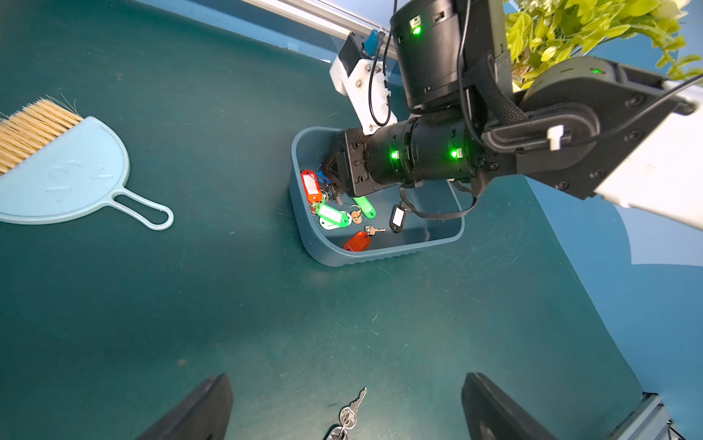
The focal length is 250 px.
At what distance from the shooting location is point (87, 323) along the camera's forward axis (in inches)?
7.71

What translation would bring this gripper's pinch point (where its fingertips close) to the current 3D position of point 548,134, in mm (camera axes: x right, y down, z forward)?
(117, -105, 48)

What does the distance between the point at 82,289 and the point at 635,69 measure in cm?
41.3

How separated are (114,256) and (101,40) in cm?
26.3

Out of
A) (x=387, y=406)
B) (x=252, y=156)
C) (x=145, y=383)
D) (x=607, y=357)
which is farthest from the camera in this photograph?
(x=607, y=357)

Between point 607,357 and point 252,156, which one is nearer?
point 252,156

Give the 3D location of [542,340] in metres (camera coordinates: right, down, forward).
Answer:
(0.329, 0.167, 0.414)

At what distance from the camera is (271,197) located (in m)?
0.306

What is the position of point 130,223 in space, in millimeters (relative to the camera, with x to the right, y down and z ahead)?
(-207, -10, 234)

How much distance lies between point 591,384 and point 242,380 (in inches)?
22.50

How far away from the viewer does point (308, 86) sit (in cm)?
41.7

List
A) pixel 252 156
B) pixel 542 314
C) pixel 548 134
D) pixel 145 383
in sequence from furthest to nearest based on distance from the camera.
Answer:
pixel 542 314
pixel 252 156
pixel 145 383
pixel 548 134

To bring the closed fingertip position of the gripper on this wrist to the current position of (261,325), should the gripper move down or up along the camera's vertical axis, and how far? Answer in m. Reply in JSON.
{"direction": "down", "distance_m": 0.035}

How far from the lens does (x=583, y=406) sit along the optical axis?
1.297ft

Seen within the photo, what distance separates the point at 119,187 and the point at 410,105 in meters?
0.279

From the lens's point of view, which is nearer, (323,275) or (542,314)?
(323,275)

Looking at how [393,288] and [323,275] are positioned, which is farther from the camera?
[393,288]

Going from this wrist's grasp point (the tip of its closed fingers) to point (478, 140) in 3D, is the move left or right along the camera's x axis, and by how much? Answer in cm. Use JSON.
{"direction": "right", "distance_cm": 9.2}

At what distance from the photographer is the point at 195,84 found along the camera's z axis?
326 millimetres

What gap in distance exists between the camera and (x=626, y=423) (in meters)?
0.419

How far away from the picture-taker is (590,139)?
13.5cm

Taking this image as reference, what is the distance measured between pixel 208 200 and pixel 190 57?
0.215 metres

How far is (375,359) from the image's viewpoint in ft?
0.927

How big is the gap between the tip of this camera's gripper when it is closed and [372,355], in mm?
206

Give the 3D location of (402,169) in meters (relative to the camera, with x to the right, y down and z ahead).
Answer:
(0.055, -0.060, 0.243)

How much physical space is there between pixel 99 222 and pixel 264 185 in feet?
0.510

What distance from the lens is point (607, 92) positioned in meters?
0.136
